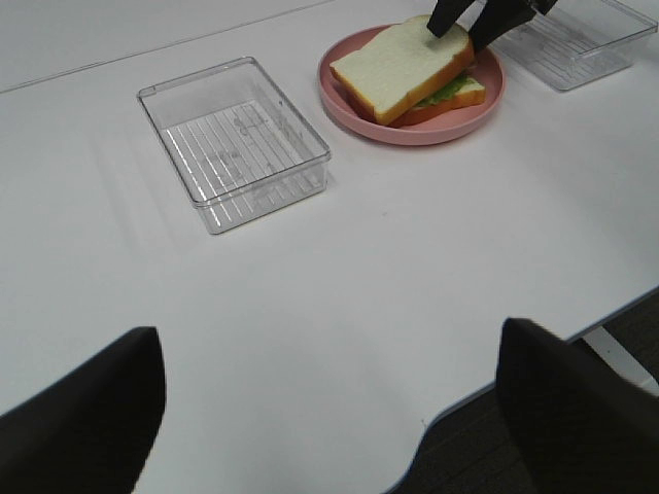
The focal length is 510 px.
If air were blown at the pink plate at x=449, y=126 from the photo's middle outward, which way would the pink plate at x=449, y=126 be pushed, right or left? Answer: right
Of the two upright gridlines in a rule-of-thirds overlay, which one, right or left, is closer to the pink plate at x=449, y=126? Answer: right
